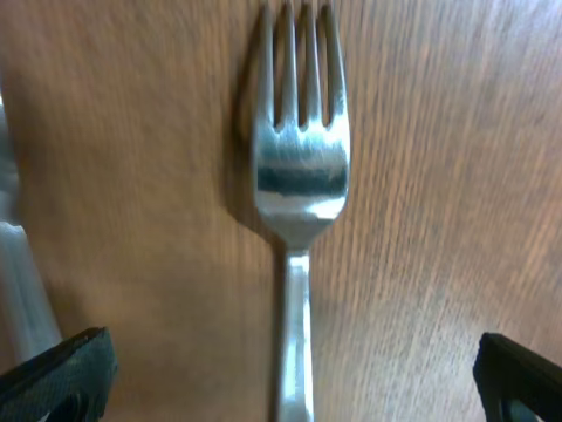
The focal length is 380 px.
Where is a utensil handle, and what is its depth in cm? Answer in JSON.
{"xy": [26, 298], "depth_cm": 13.3}
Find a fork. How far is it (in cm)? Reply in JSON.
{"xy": [301, 152], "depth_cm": 10.9}
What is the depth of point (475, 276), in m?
0.14
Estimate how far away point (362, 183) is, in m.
0.12
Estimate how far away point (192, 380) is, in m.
0.16
